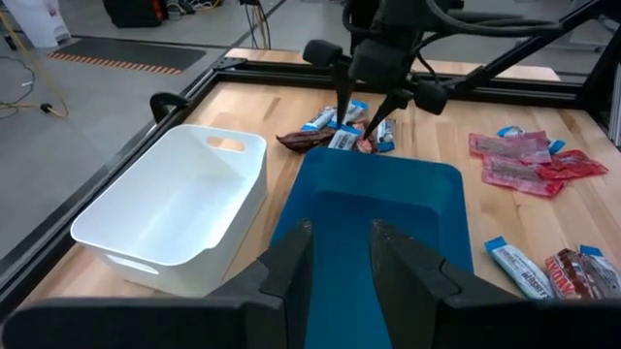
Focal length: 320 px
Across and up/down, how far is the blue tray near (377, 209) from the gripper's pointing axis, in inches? 2.9 inches to the right / 4.8 inches down
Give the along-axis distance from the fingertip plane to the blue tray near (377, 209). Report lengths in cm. About 27.2 centimetres
